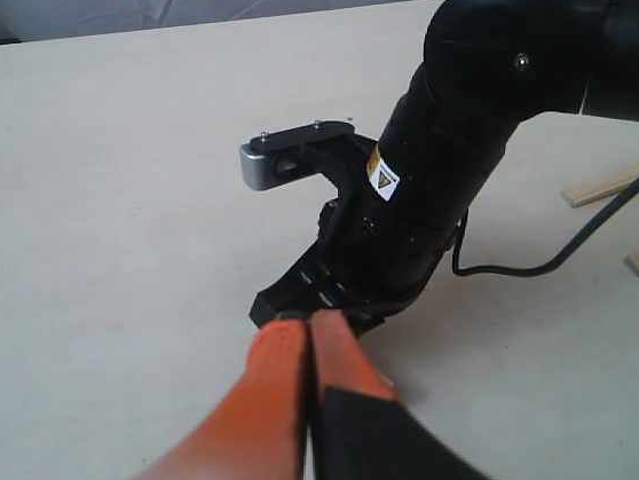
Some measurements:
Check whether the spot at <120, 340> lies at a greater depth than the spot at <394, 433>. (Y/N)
Y

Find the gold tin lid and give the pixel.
no gold tin lid in view

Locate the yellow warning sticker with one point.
<381, 173>

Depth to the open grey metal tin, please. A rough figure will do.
not in frame

